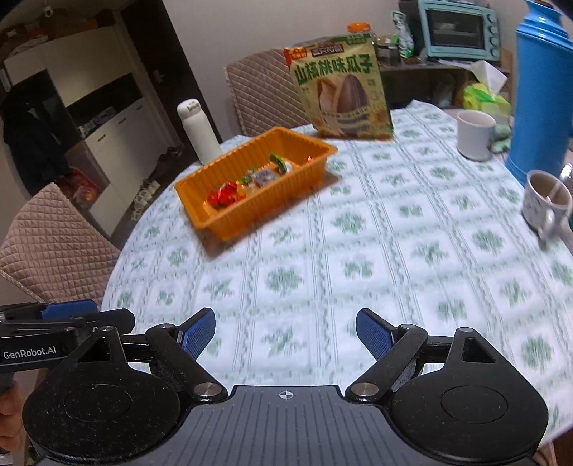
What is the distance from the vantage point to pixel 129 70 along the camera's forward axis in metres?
2.166

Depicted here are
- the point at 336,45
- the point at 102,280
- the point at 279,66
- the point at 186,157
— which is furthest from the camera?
the point at 186,157

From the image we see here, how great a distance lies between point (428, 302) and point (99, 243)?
45.50 inches

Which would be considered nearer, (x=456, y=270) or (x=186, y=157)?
(x=456, y=270)

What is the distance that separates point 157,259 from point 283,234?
0.255 metres

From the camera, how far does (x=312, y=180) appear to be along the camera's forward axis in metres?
0.475

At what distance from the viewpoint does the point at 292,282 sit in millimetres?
360

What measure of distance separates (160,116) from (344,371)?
3424 millimetres

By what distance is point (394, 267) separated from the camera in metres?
0.329

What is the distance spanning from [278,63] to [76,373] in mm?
1326

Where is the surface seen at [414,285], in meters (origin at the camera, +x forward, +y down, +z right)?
(0.302, 0.046, 0.158)

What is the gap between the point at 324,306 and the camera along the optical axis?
322 mm

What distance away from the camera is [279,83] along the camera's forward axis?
1.099 m

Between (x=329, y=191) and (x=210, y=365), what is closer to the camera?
(x=210, y=365)

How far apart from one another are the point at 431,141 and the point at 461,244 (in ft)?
1.011

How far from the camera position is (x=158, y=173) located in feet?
8.576

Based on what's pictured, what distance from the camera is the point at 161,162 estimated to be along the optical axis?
2.740m

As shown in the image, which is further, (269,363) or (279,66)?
(279,66)

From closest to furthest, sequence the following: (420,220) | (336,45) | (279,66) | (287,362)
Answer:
(287,362), (420,220), (336,45), (279,66)

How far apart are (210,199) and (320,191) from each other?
22.8 centimetres

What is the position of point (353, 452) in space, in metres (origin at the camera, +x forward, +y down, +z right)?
(0.038, 0.038, 0.012)

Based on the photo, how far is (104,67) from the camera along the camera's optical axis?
177.8cm

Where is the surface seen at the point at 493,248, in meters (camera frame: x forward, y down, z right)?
(0.295, 0.001, 0.292)
